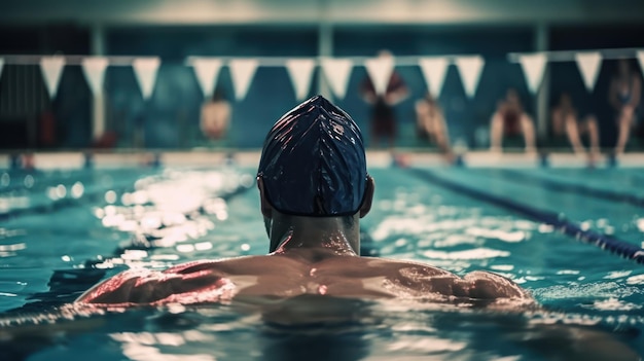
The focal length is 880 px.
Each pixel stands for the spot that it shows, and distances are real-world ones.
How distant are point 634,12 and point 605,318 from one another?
15760mm

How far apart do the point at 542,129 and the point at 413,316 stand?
15.9 metres

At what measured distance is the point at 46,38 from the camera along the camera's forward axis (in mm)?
16875

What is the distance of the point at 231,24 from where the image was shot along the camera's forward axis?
1684 centimetres

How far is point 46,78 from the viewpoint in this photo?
11242 mm

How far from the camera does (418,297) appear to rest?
74.8 inches

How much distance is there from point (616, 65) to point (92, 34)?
1028 centimetres

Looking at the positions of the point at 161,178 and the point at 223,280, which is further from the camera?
the point at 161,178

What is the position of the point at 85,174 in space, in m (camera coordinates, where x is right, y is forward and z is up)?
(-2.91, 10.91, 0.08)

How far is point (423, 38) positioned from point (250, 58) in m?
3.50

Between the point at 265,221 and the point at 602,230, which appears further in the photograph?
the point at 602,230

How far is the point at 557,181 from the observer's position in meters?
9.30

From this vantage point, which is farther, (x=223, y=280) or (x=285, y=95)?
(x=285, y=95)

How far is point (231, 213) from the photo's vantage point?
21.1 feet

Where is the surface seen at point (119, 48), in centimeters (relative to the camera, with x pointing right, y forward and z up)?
(-403, 1764, 263)

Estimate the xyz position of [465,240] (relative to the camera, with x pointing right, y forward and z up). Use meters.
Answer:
(0.80, 4.91, -0.33)

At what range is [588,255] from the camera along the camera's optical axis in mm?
4250

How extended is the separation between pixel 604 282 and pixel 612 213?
3012 mm

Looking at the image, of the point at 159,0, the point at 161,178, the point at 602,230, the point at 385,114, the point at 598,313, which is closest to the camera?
the point at 598,313

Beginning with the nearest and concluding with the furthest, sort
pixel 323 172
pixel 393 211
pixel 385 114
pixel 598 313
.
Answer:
pixel 323 172
pixel 598 313
pixel 393 211
pixel 385 114

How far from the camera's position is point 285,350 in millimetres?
1648

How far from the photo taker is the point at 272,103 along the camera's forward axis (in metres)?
18.2

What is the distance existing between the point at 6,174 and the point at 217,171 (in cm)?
257
